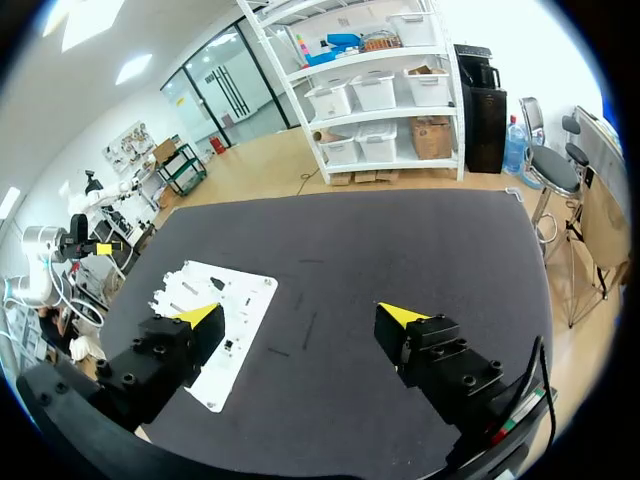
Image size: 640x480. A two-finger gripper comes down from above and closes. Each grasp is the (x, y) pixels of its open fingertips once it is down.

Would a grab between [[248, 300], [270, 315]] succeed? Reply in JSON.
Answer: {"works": true}

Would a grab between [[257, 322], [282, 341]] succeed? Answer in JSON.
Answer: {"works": false, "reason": "finger_hits_object"}

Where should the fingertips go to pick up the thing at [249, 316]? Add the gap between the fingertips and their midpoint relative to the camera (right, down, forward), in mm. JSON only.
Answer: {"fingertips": [[245, 328], [273, 285]], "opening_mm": 87, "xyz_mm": [-79, 118, 322]}

